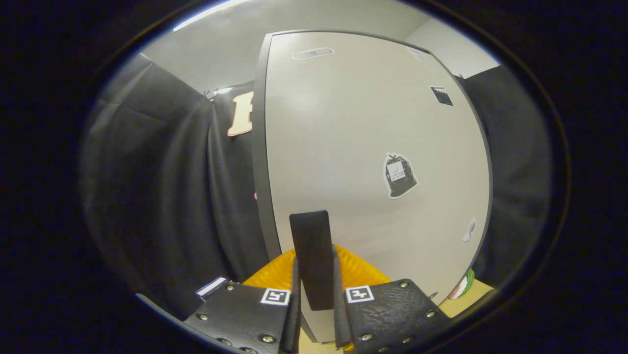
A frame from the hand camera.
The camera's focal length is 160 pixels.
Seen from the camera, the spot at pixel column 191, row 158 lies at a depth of 54.5 cm.
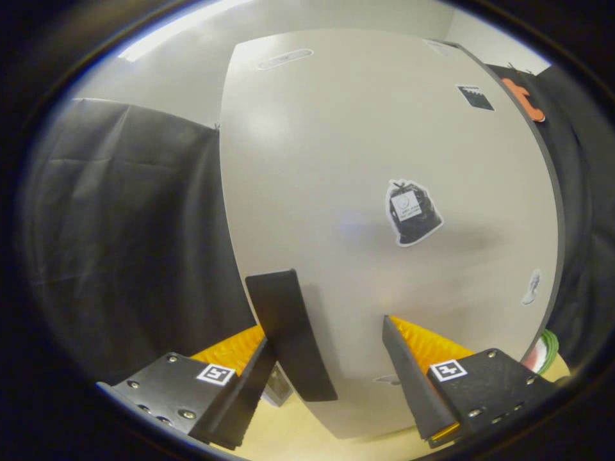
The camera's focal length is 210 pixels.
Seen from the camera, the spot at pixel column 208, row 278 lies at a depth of 69.4 cm.
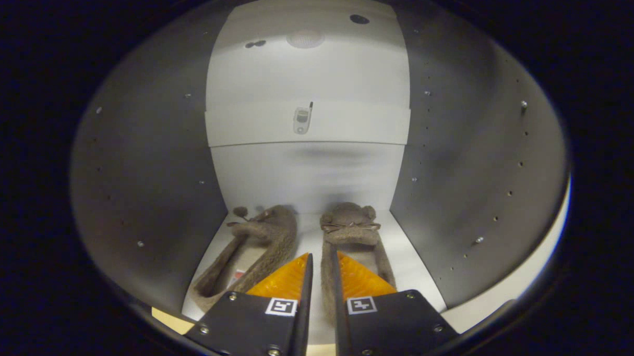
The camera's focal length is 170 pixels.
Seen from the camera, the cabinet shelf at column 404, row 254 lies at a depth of 21.5 cm.
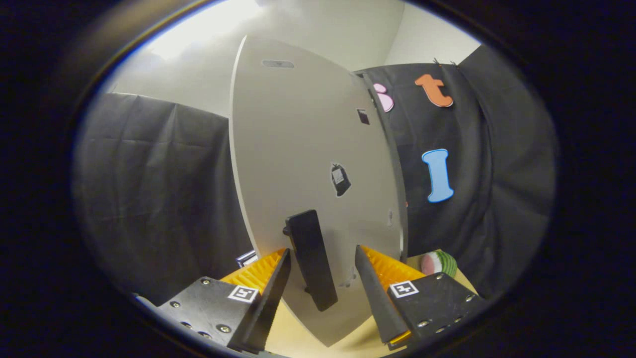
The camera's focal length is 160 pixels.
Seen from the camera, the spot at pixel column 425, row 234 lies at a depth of 83.4 cm.
